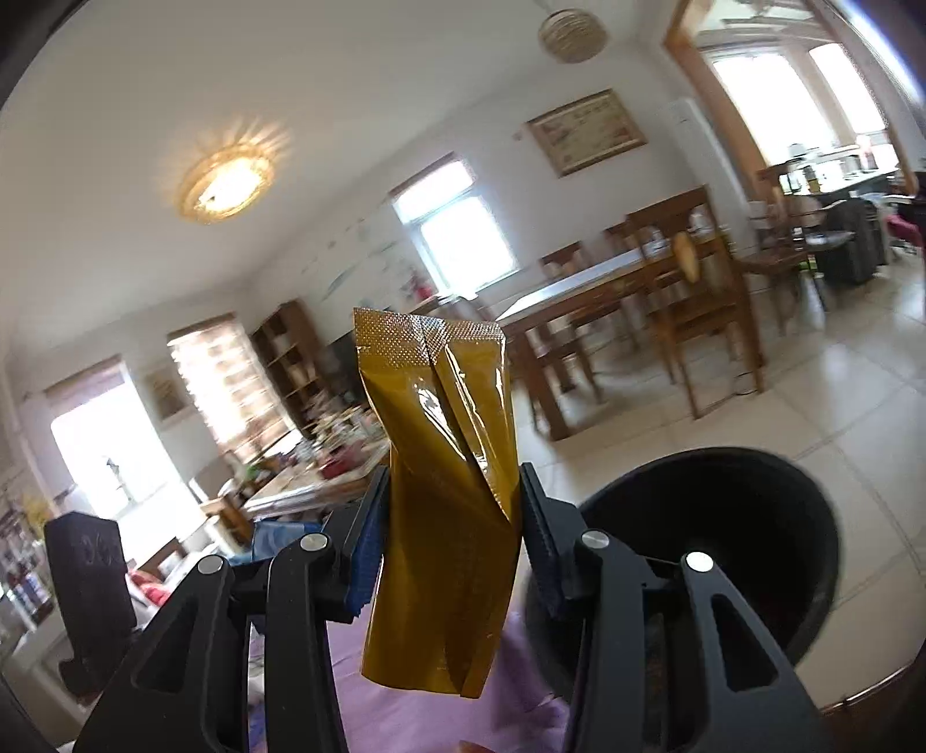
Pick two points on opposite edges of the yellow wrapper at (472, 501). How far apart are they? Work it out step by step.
True size ≈ 4.0 cm
Endpoints: (390, 503), (519, 500)
Apparent size = √((519 - 390)² + (503 - 500)²) = 129 px
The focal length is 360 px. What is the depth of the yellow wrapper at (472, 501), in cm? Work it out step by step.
Depth = focal length × true size / apparent size = 360 × 4.0 / 129 = 11.2 cm
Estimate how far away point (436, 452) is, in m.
0.104
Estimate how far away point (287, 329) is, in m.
4.021
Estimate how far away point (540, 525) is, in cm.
8.7
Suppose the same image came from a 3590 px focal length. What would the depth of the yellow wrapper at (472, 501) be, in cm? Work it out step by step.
Depth = focal length × true size / apparent size = 3590 × 4.0 / 129 = 111.3 cm
